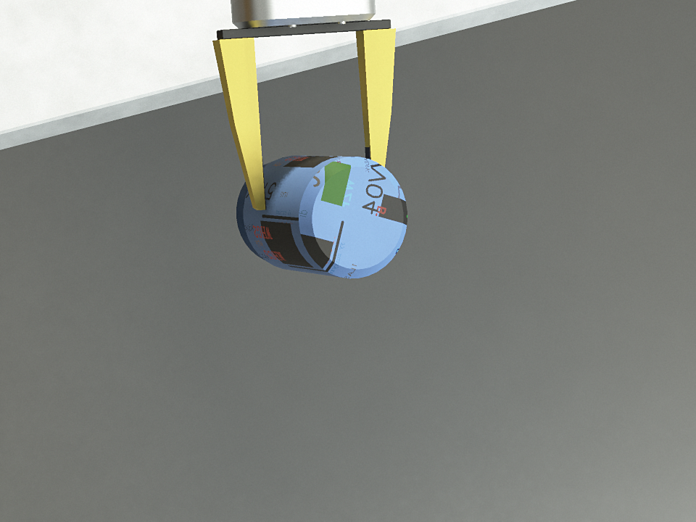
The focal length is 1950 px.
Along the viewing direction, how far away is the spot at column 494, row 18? 1.71 m
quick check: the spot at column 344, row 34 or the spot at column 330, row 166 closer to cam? the spot at column 330, row 166
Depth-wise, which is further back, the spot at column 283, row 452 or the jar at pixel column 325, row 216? the spot at column 283, row 452
